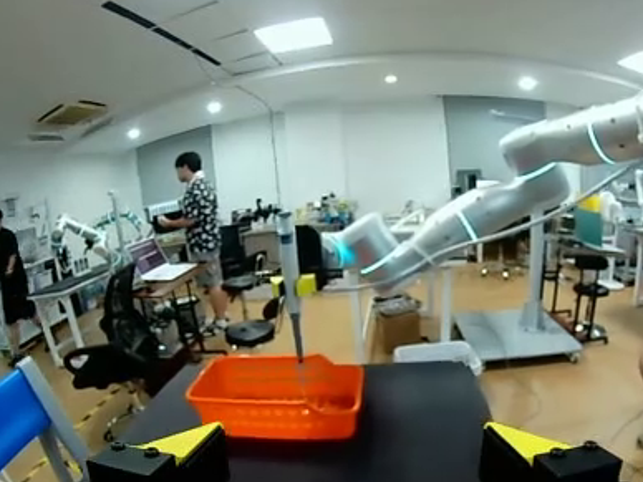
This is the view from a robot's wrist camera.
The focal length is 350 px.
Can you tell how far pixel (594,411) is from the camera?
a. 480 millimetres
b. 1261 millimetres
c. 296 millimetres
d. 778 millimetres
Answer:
b. 1261 millimetres
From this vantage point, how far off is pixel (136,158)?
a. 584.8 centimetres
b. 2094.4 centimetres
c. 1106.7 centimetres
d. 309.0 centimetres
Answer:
a. 584.8 centimetres
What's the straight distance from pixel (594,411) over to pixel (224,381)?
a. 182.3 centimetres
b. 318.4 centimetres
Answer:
a. 182.3 centimetres
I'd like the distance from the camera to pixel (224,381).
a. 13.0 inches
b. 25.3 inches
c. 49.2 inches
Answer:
b. 25.3 inches
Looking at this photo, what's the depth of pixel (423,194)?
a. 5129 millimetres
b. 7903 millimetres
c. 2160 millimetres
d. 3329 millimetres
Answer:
a. 5129 millimetres
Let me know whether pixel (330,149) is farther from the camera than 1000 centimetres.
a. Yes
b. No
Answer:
b. No
